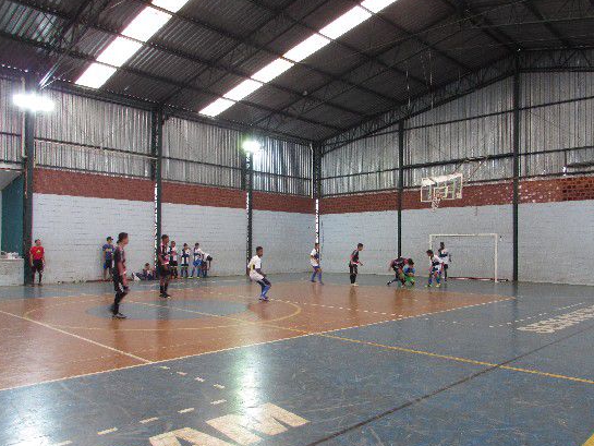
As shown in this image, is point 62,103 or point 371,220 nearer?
point 62,103

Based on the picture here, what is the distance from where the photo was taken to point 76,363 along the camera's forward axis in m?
7.30

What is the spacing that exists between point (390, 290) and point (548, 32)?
597 inches

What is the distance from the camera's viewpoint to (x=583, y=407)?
550 centimetres

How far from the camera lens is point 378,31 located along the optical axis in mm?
22232

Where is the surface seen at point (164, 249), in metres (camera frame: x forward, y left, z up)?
(17.37, 4.97, -0.98)

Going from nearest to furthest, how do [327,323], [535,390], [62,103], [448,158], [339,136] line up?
1. [535,390]
2. [327,323]
3. [62,103]
4. [448,158]
5. [339,136]

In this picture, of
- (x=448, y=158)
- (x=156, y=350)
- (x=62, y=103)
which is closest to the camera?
(x=156, y=350)

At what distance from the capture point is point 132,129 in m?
26.2

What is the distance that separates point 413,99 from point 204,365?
1081 inches

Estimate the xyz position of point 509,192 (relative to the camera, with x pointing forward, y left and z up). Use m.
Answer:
(27.05, -12.15, 1.73)

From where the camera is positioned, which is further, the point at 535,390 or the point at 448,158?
the point at 448,158

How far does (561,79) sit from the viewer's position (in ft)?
84.6

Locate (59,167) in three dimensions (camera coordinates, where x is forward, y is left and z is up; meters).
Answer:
(23.44, 11.97, 2.79)

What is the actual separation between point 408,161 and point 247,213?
11.2 meters

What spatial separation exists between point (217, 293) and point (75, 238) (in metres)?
9.94

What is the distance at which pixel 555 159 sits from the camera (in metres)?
25.8

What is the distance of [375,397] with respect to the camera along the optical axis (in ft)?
18.9

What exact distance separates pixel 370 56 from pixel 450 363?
20237mm

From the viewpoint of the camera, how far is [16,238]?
22.3 m

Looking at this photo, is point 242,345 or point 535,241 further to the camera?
point 535,241

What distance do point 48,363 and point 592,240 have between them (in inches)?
1008

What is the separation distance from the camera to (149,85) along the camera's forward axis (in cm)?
2458
